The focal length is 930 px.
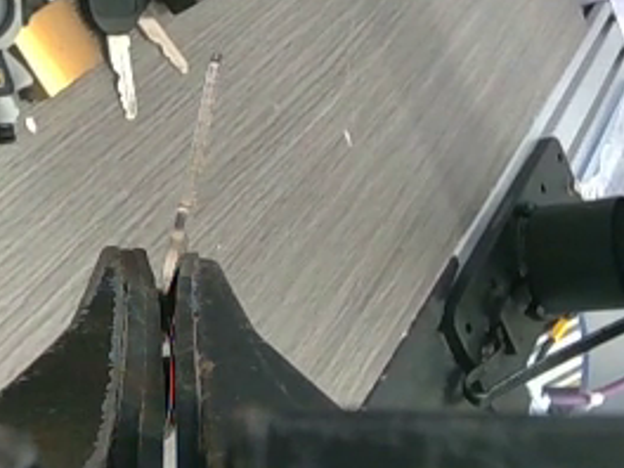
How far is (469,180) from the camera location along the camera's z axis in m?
0.544

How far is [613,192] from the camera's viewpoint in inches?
28.00

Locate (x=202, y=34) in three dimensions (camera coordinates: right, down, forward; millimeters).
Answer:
(-45, -82, 372)

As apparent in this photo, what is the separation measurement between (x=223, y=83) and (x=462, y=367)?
0.212 m

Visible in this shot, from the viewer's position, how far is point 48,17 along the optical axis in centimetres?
29.2

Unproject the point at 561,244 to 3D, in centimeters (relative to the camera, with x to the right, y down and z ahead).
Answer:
(13.4, 0.5, 53.2)

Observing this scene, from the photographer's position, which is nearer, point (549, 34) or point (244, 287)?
point (244, 287)

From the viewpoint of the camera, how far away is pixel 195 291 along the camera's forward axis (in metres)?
0.120

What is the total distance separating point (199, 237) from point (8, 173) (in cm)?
9.0

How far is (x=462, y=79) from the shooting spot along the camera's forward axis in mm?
554

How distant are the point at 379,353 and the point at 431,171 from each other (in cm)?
11.4

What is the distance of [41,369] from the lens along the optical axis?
3.64 inches

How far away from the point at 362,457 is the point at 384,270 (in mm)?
426

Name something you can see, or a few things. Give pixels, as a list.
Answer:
- key (195, 143)

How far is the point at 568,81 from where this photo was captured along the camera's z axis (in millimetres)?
686

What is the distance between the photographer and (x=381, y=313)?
1.486ft

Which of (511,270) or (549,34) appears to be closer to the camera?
(511,270)
